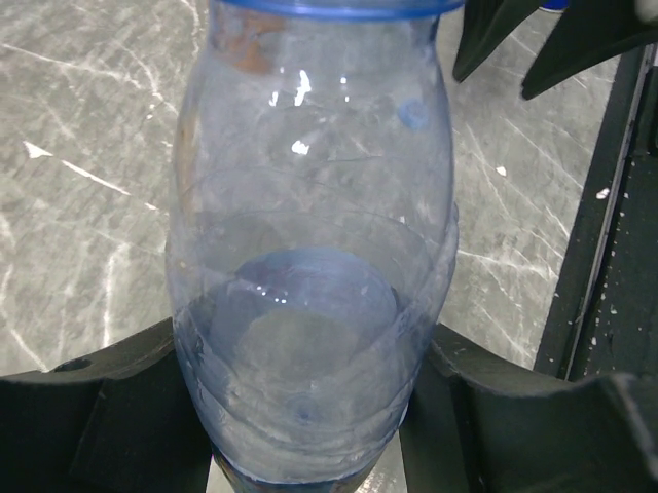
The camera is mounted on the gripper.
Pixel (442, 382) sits 8.1 cm from the camera.
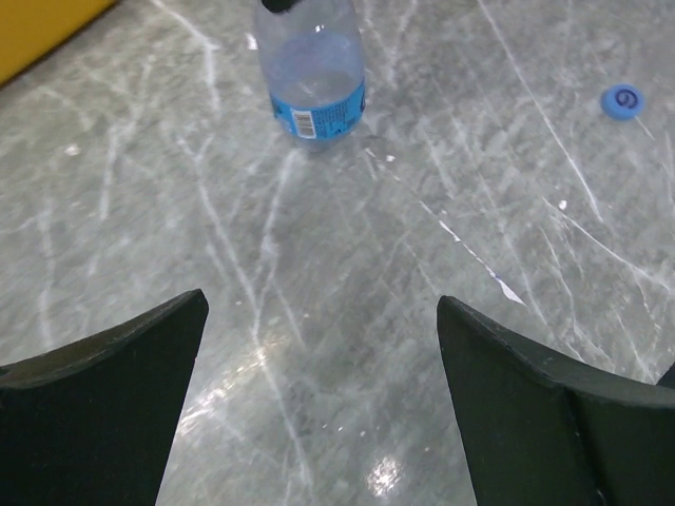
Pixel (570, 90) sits 35.7 cm from the camera.
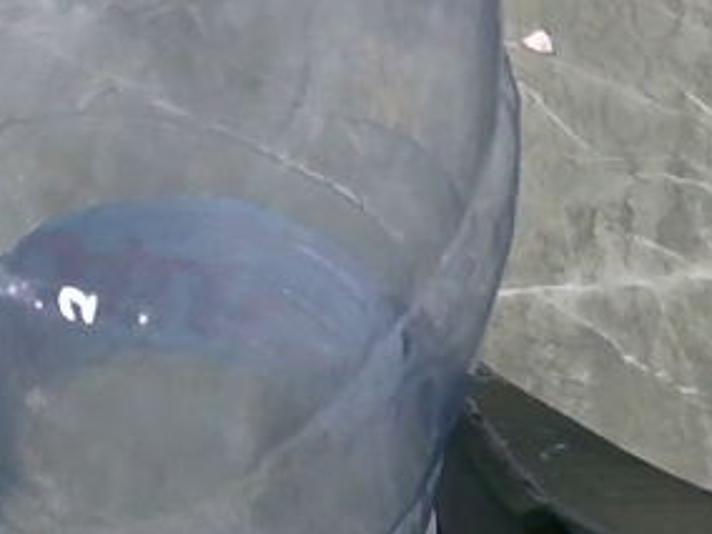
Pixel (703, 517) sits 7.3 cm from the camera.
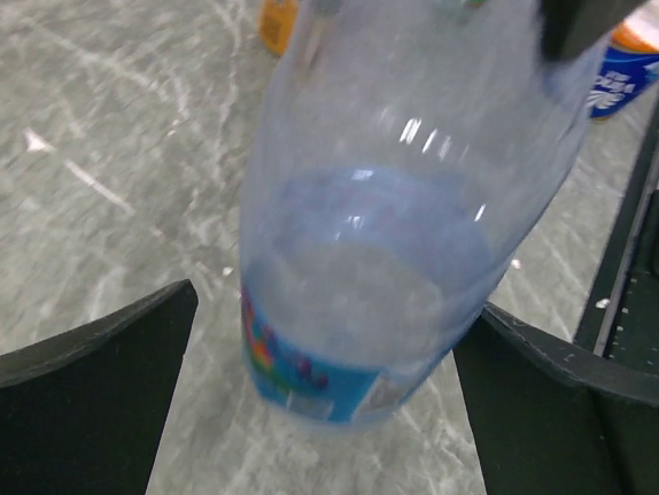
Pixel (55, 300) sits 28.0 cm from the camera.
